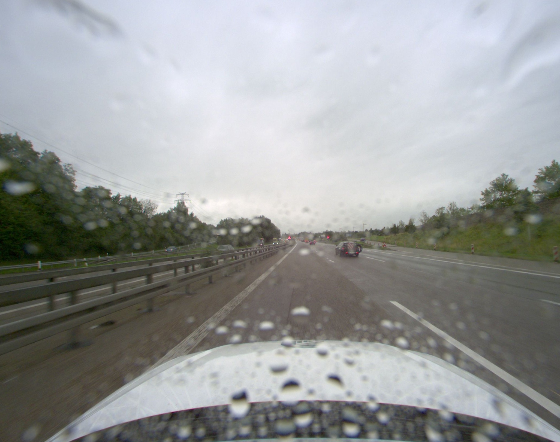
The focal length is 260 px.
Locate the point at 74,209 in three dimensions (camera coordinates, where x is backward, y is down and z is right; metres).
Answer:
(-40.41, -1.48, -29.21)

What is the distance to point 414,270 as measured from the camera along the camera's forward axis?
12.4 m

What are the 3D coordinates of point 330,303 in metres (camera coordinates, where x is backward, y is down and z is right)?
(-6.15, 1.97, 1.23)

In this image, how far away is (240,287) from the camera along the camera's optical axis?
8867 mm

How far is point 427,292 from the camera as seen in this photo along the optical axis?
7249 mm

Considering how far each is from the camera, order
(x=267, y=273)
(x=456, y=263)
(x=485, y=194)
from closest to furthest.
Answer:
(x=267, y=273)
(x=456, y=263)
(x=485, y=194)

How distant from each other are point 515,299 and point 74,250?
57282 millimetres

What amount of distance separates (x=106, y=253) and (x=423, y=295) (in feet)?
172

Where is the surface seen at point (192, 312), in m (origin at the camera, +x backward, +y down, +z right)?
(-5.83, 1.99, -1.90)

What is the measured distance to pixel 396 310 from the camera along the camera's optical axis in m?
5.39

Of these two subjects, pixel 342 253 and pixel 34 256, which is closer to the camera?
pixel 342 253

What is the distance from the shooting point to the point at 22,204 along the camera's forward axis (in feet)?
110

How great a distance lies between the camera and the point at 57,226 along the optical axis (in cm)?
4234

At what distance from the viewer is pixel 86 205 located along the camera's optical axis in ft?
170

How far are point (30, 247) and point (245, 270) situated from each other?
37.4m

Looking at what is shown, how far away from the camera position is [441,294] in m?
6.75

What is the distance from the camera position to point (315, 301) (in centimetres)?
649

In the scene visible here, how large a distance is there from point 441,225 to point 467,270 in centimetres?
4031

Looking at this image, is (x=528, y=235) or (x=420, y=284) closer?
(x=420, y=284)

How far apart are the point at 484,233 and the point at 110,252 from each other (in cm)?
6536

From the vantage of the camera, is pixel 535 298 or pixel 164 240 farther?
pixel 164 240

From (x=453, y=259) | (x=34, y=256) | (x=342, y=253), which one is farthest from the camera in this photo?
(x=34, y=256)

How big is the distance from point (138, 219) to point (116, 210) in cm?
771
